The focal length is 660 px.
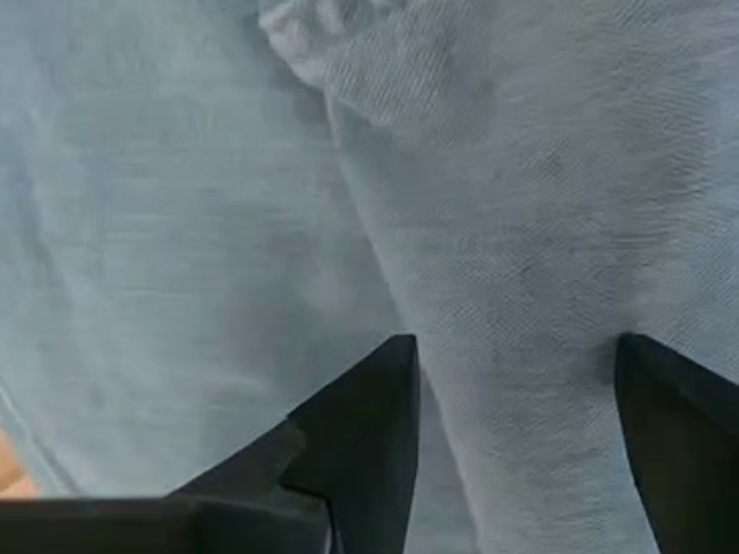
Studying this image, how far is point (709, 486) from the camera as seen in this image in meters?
0.071

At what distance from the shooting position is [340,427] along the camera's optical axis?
74 millimetres

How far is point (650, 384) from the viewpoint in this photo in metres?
0.086

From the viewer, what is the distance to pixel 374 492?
0.076 metres

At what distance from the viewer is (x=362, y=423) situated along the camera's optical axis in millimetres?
75

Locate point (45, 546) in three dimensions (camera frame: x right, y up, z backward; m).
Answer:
(-0.018, -0.015, -0.039)

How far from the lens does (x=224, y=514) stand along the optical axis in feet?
0.135

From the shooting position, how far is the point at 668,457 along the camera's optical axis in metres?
0.081

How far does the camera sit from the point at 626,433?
0.097 meters

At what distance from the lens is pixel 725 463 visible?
67mm

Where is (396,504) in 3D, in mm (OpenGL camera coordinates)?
(4, -30, -87)
